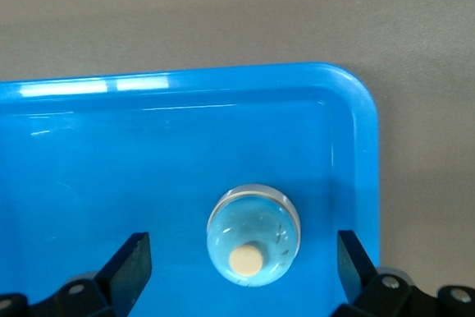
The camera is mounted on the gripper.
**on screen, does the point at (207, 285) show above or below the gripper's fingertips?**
The point at (207, 285) appears below the gripper's fingertips in the camera image.

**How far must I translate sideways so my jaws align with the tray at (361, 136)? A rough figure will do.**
3 inches right to line up with the tray.

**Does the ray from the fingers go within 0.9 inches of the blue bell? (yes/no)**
Yes.

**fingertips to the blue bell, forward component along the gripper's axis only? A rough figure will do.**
Looks like 1 inch.

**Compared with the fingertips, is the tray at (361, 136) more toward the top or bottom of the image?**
The tray at (361, 136) is closer to the top edge than the fingertips.

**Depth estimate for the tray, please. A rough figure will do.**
7 inches or so.

